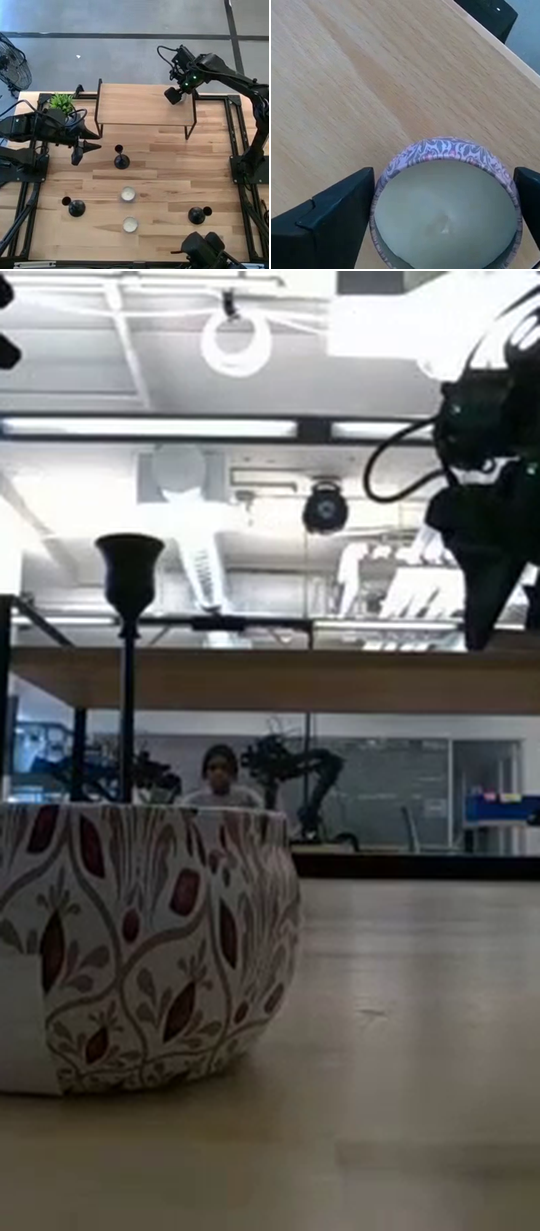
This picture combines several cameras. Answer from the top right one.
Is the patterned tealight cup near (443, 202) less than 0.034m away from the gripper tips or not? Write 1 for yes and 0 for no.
1
